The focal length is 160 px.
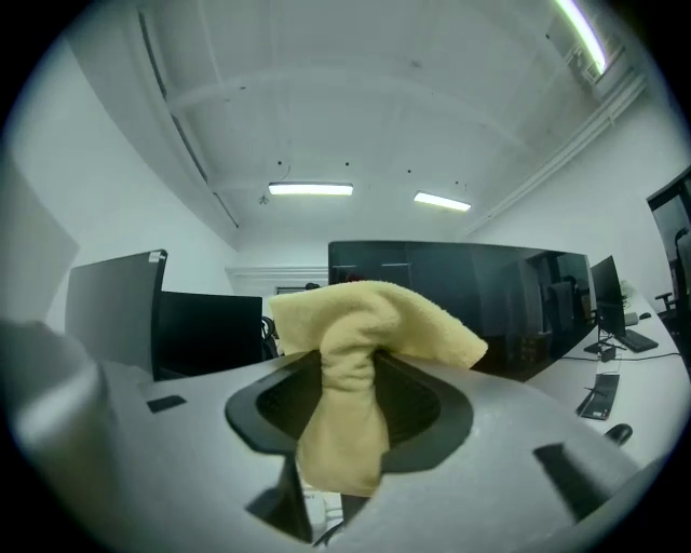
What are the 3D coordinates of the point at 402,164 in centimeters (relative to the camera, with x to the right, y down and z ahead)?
(93.9, -180.8, 237.3)

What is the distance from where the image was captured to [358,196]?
9.876 feet

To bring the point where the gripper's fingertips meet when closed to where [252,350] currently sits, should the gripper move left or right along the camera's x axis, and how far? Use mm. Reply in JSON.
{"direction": "left", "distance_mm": 251}

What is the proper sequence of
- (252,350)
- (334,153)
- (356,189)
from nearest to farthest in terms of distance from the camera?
(252,350) → (334,153) → (356,189)

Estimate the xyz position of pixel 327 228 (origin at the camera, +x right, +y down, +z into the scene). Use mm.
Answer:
(-423, -992, 3610)

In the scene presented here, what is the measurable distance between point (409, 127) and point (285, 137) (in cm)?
177.1

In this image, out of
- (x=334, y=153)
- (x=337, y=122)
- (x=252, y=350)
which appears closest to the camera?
(x=252, y=350)

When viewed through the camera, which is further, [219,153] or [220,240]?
[220,240]

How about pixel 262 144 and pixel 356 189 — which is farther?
pixel 356 189

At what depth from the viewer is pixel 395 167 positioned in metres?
2.434

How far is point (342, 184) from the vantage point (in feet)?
7.001

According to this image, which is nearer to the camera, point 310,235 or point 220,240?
point 220,240

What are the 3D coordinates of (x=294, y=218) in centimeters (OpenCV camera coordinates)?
(-117.3, -120.3, 347.7)

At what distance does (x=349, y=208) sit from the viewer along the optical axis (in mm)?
3299

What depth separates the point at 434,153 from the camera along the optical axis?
6.900 ft

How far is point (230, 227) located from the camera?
307.4 centimetres

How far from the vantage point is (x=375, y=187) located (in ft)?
9.322

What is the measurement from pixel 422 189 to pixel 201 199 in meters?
4.015

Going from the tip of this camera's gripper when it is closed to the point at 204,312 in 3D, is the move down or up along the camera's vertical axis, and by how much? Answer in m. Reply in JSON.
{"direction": "down", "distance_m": 0.064}

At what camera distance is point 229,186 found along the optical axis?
228.4 cm

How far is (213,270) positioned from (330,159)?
8.776 feet

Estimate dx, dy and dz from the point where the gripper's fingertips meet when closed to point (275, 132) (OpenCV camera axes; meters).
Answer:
(-0.988, -2.030, 1.667)

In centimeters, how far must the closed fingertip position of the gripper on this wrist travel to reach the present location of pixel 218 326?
45.6

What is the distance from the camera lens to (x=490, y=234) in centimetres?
275.3

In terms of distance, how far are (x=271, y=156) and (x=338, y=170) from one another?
44.09 inches

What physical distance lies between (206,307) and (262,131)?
2.602 m

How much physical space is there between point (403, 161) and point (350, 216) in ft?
5.188
